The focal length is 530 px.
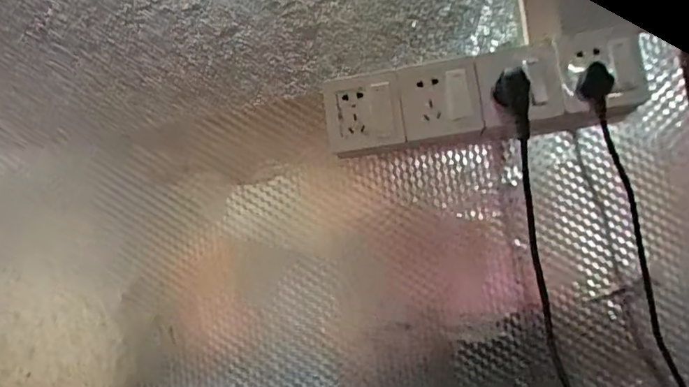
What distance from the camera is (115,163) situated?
0.730 metres

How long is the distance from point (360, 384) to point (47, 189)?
1.638 ft

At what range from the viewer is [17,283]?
73.2 centimetres

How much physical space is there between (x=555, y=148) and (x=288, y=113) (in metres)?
0.335

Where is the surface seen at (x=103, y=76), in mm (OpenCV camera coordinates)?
(-333, -162, 739)

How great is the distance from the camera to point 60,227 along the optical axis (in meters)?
0.732

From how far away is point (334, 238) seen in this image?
0.667 meters

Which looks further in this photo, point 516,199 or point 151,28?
point 151,28

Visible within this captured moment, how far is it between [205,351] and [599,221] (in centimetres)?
50.9

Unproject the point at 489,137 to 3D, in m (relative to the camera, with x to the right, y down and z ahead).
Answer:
(0.172, -0.066, 0.633)

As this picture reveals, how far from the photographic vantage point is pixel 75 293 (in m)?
0.719

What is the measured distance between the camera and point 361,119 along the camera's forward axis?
642 millimetres

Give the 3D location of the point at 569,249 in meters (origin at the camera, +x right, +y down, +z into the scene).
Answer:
(0.261, 0.065, 0.620)

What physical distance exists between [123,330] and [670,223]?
689 mm

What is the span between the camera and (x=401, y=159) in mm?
652

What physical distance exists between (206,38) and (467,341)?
51.3cm

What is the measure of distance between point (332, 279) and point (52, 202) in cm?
40.9

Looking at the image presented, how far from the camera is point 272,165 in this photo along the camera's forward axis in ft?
2.238

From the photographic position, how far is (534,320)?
61.9cm

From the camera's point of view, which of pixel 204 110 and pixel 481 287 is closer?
pixel 481 287
